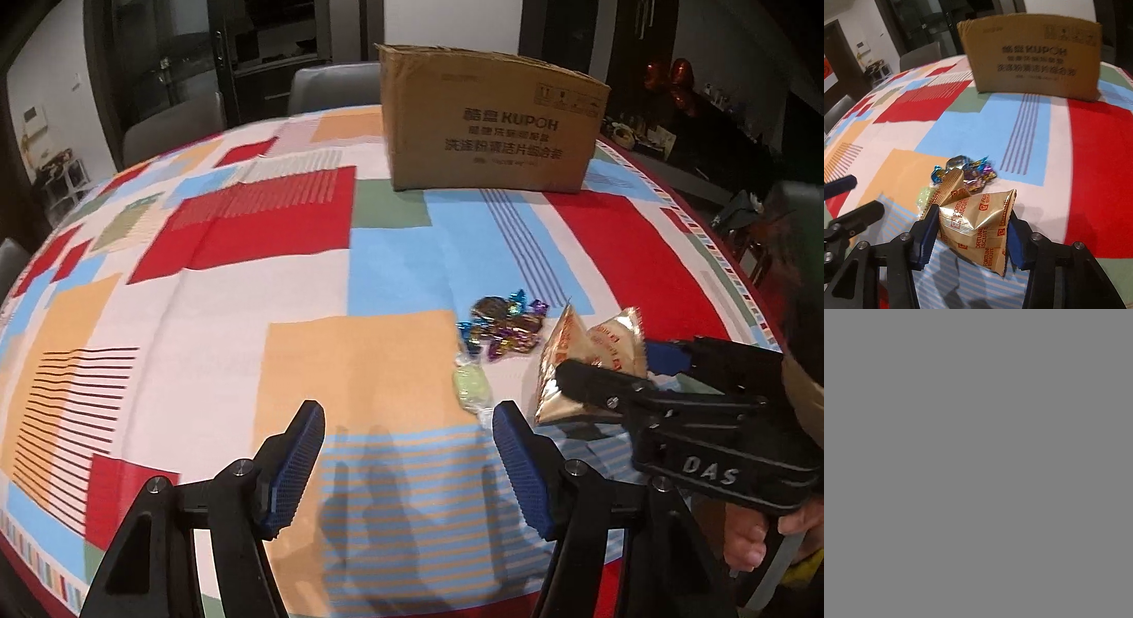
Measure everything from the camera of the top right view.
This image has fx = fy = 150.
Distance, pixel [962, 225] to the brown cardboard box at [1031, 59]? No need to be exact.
~24 cm
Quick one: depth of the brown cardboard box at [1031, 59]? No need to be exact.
~20 cm
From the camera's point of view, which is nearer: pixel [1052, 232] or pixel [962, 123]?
pixel [1052, 232]
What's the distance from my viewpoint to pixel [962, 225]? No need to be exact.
~9 cm
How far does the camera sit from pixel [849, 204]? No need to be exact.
~18 cm
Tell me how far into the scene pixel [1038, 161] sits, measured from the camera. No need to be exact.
~16 cm
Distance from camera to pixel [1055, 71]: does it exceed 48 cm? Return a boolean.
false
